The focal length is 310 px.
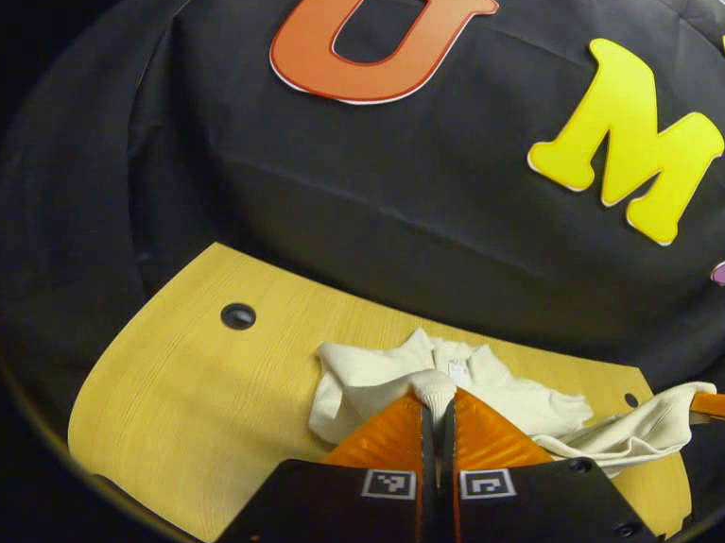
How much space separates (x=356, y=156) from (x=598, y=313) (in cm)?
54.6

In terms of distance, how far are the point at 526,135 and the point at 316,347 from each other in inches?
17.36

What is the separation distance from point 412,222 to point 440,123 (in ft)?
0.562

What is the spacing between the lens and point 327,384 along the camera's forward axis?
34.8cm

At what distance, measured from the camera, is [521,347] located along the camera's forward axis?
1.688 ft

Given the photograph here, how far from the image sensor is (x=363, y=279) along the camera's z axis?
0.527m

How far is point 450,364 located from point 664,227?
0.465 metres

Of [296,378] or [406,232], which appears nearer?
[296,378]

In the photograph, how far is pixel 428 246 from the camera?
1.513ft

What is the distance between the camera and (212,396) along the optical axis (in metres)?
0.300

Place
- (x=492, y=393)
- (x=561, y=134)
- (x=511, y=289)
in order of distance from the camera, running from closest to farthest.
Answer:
(x=561, y=134) < (x=492, y=393) < (x=511, y=289)

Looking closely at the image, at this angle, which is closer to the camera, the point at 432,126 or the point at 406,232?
the point at 432,126

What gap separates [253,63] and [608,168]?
572mm

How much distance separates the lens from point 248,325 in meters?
0.407

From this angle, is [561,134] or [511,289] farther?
[511,289]

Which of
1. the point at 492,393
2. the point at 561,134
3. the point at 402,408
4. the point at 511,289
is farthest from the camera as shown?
the point at 511,289

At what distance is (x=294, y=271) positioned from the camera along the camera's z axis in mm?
552

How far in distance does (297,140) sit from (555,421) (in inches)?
24.84

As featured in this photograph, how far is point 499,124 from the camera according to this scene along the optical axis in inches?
12.92

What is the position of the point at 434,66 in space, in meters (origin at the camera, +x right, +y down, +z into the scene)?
(0.072, -0.306, 0.304)

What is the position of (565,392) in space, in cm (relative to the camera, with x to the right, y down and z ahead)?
(36.3, 27.0, 43.2)

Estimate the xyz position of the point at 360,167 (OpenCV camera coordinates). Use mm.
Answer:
(-9, -167, 412)

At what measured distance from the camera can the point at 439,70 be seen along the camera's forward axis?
30.5cm
